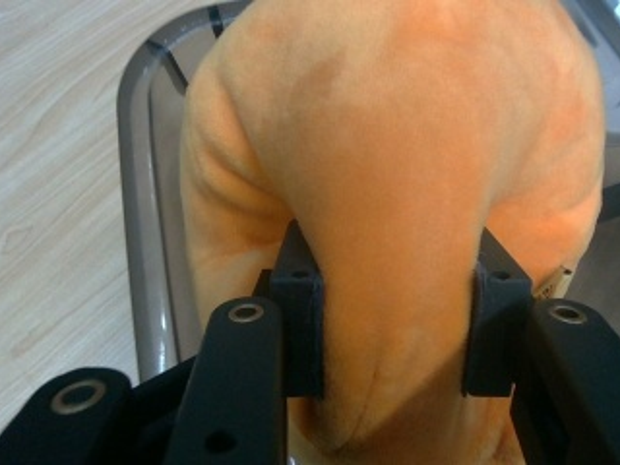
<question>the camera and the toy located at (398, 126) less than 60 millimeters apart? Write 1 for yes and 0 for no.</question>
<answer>0</answer>
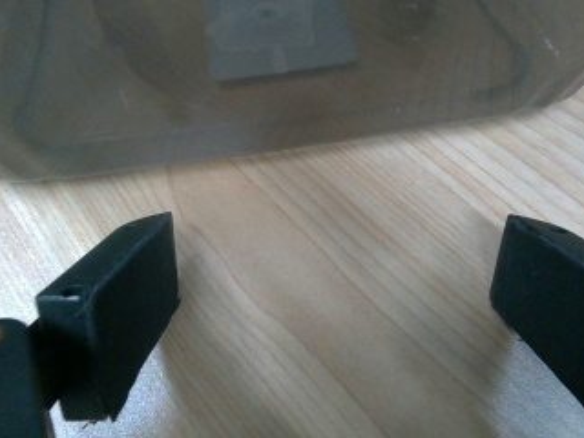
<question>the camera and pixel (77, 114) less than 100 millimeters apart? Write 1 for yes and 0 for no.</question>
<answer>1</answer>
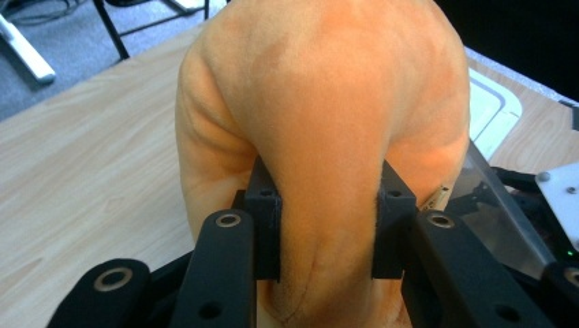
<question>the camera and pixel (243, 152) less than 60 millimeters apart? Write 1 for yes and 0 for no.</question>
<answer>0</answer>
